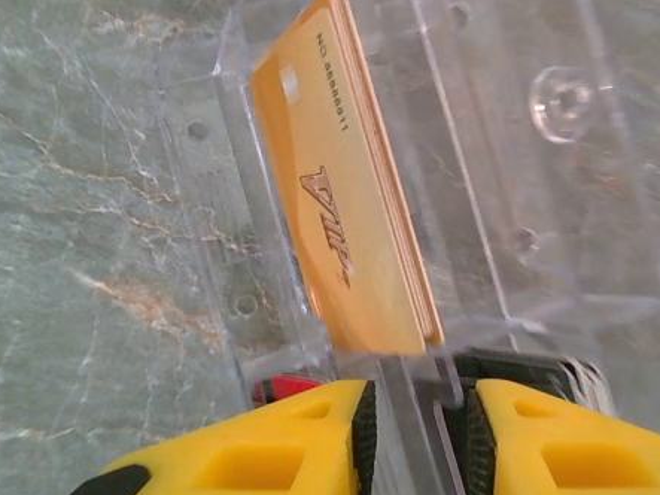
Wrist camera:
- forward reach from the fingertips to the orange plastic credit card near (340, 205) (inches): 2.5
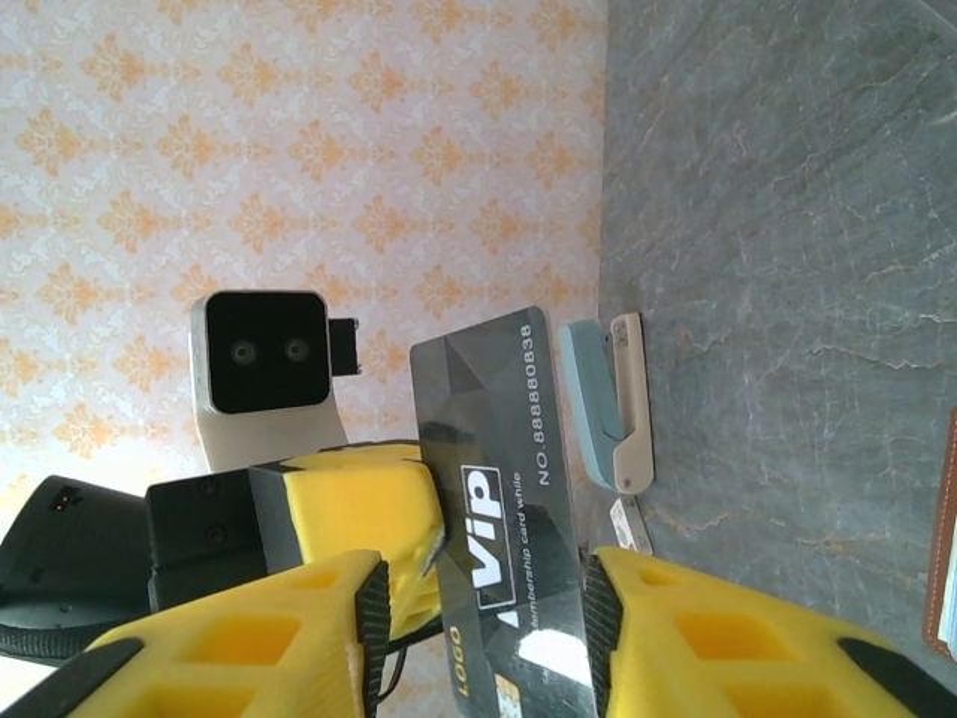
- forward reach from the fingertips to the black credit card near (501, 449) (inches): 1.0
